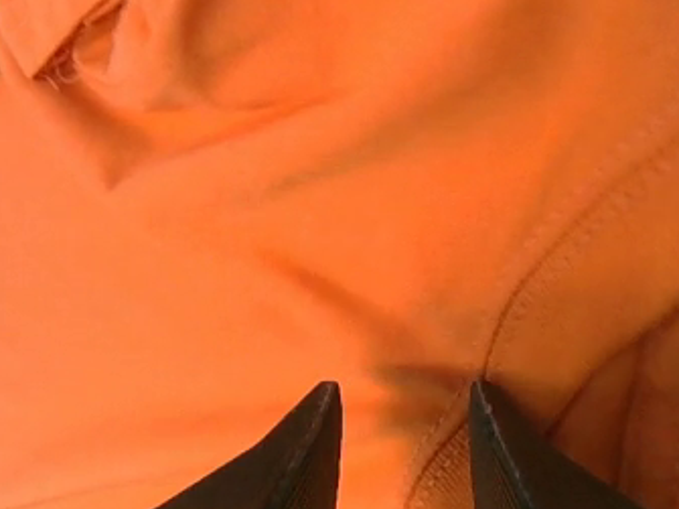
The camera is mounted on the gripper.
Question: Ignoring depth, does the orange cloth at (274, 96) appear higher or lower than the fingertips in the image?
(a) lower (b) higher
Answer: b

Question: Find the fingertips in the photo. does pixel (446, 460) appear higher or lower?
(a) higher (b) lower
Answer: b

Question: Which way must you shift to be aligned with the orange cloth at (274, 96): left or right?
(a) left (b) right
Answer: a

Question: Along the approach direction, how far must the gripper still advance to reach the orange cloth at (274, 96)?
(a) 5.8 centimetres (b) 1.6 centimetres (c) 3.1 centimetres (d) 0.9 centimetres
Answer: a

